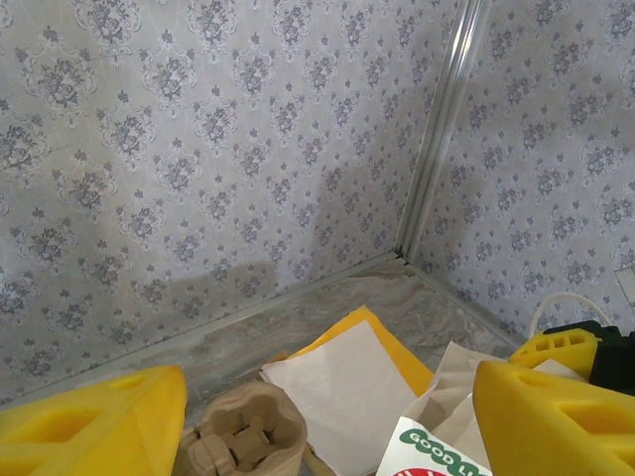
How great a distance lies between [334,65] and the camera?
61.2cm

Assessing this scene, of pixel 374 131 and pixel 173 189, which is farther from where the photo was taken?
pixel 374 131

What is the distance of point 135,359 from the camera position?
63.2 centimetres

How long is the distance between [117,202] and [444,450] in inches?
18.80

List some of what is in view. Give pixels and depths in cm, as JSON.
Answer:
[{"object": "yellow sheet", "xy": [397, 347], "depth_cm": 62.9}]

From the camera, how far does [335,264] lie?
35.00 inches

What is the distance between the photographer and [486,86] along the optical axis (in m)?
0.737

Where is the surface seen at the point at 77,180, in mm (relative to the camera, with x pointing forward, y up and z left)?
(473, 71, 300)

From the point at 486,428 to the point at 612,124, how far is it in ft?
2.267

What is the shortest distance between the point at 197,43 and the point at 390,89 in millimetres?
366

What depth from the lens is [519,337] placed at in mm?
823

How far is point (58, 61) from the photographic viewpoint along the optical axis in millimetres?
404

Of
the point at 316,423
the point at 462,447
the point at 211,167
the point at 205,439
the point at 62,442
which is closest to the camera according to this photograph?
the point at 62,442

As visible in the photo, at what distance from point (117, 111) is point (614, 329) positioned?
0.538 m

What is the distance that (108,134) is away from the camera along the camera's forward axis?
1.533ft

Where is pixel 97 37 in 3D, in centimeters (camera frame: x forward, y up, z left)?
(41.3, 21.6, 24.1)

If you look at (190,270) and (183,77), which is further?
(190,270)

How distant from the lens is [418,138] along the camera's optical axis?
83.4 centimetres
